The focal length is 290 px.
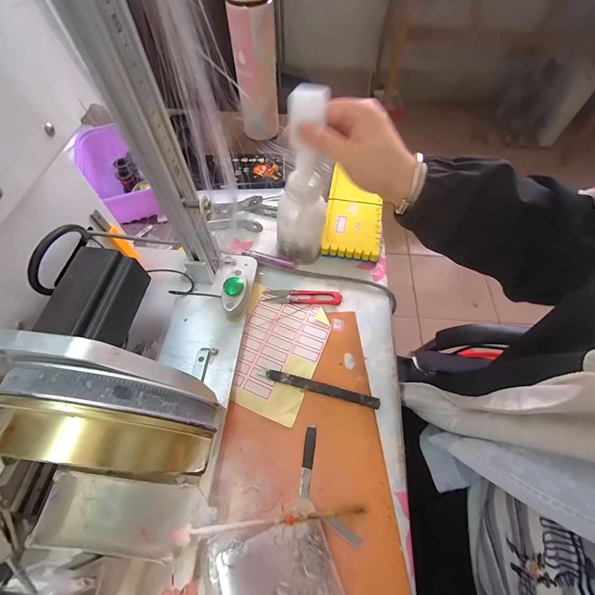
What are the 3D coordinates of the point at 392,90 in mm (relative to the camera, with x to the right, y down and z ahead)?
(573, -1249, 1781)

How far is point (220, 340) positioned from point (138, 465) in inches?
7.81

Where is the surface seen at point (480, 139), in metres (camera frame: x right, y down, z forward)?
(1.048, -0.908, 1.692)

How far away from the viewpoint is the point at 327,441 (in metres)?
0.31

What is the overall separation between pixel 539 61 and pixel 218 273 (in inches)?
75.42

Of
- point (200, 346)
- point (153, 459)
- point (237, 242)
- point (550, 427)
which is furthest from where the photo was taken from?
point (237, 242)

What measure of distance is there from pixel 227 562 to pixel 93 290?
0.27 m

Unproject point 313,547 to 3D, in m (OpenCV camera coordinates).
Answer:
(0.014, 0.222, 0.263)

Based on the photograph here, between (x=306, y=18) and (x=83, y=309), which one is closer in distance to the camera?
(x=83, y=309)

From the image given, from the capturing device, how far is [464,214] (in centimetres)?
28.4

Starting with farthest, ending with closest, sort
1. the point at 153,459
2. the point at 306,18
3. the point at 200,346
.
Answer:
the point at 306,18, the point at 200,346, the point at 153,459

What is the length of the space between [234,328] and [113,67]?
0.25 metres

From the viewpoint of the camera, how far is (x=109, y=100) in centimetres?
19.5

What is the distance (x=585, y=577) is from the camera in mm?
181

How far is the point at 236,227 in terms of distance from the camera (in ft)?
1.47

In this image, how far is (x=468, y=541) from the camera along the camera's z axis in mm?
312

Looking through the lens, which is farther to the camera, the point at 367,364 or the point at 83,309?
the point at 367,364

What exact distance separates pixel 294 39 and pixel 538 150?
1543mm

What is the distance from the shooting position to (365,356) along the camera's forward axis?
0.36 meters

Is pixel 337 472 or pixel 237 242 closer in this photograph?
pixel 337 472

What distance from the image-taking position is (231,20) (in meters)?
0.41

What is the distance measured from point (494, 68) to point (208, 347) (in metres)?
1.99

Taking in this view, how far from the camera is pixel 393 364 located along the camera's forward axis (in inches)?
13.92
